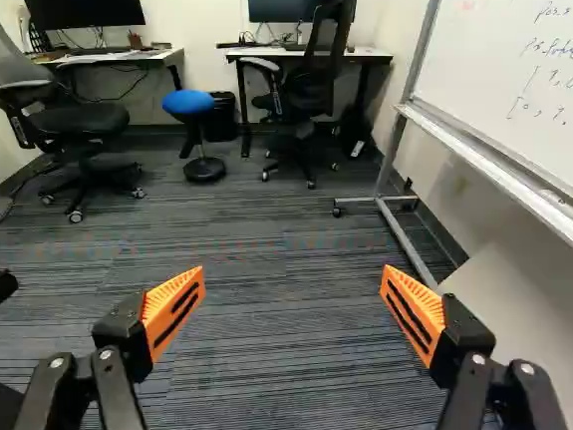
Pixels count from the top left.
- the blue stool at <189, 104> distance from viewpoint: 4.8 feet
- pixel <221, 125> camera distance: 7.6 feet
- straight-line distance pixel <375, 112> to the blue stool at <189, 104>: 5.1 feet
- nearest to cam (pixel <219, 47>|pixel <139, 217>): Pixel <139, 217>
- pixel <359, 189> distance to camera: 5.9 feet
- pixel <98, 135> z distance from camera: 4.3 feet
